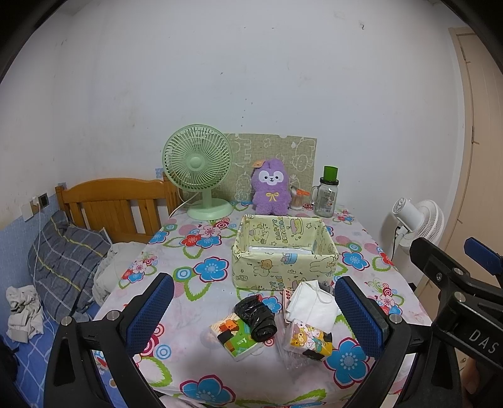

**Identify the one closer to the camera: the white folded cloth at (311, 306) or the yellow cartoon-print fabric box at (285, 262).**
white folded cloth

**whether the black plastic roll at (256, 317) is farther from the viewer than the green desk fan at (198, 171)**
No

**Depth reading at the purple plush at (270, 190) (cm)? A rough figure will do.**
67

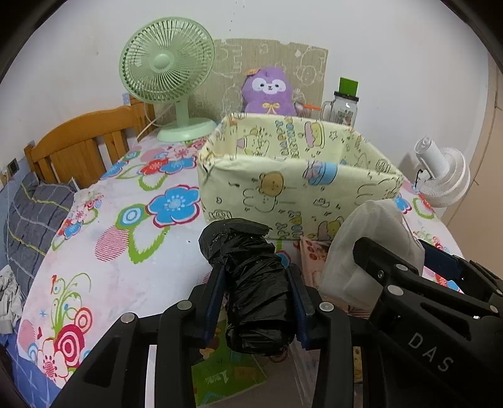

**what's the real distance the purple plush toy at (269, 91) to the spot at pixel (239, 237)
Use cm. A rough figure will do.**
45

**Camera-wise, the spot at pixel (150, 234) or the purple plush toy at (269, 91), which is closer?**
spot at pixel (150, 234)

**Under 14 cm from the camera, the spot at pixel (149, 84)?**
No

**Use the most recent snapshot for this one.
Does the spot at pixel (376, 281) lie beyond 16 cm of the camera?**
No

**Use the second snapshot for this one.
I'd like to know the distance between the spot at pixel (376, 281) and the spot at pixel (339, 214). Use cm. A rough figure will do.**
9

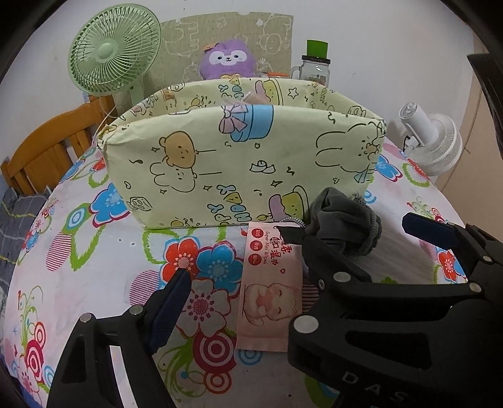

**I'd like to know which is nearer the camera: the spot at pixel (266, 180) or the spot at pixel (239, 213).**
spot at pixel (266, 180)

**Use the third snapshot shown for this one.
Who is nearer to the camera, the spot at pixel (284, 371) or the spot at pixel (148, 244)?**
spot at pixel (284, 371)

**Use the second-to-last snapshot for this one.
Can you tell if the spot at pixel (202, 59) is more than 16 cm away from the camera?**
Yes

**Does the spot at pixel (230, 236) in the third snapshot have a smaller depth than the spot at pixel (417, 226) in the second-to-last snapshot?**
Yes

